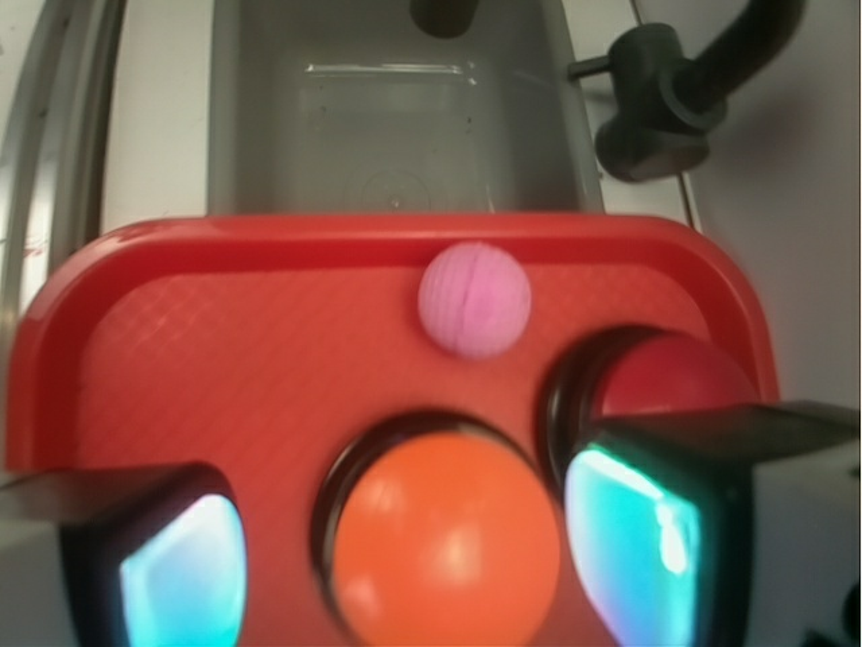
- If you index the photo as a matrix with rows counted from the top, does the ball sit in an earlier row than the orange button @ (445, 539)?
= yes
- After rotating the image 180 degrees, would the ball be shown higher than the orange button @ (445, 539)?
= no
